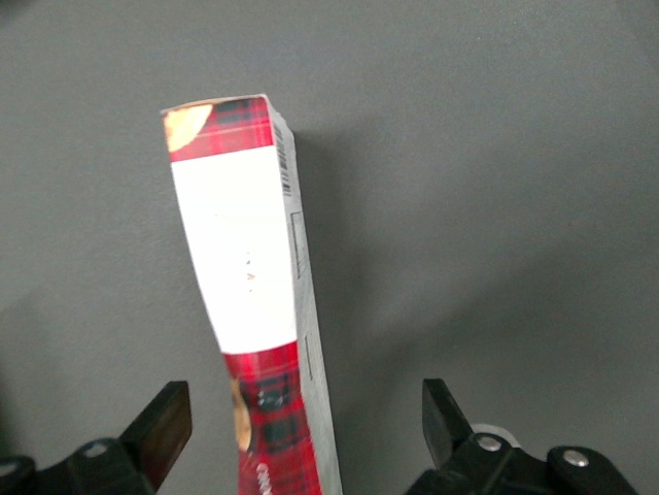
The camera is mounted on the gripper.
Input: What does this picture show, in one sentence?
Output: A red tartan and white carton lies on a plain grey surface, with two black gripper fingers at the bottom of the view.
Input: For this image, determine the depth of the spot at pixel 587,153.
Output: 8.5 inches
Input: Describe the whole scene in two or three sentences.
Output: A long, narrow carton with red tartan ends and a white middle panel lies slightly tilted on a grey surface. Its white side has a barcode, and soft shadows fall to its right. Two dark gripper fingers reach in from the lower left and lower right.
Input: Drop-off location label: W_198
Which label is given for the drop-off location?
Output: The drop-off location is labelled W_198.
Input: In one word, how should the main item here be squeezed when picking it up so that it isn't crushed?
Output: Gently
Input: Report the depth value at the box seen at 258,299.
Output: 5.7 inches
